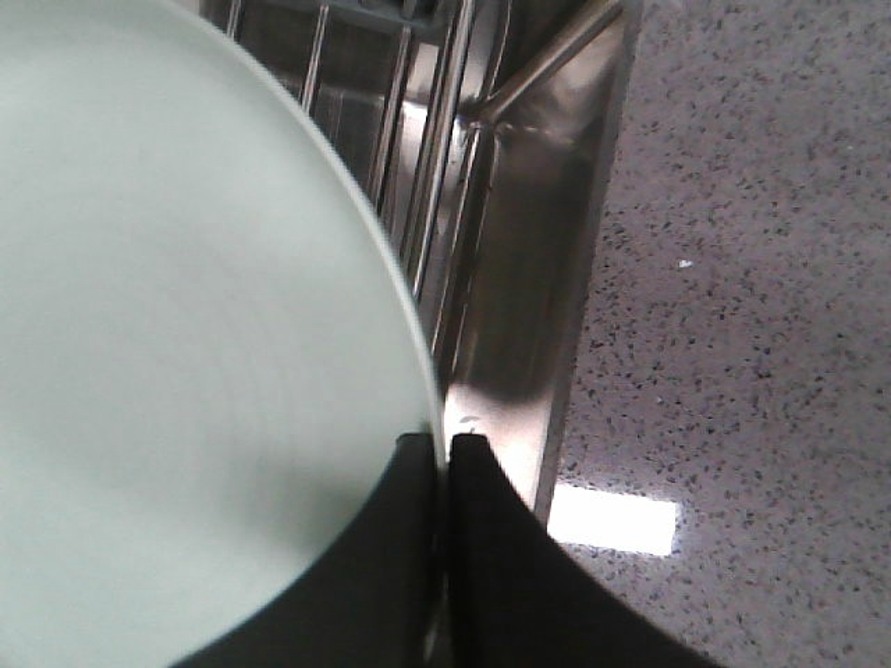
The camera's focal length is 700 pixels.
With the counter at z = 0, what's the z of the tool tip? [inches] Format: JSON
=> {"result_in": 4.3}
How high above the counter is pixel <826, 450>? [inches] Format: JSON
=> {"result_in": 0.0}
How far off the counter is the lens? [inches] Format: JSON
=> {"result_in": 9.0}
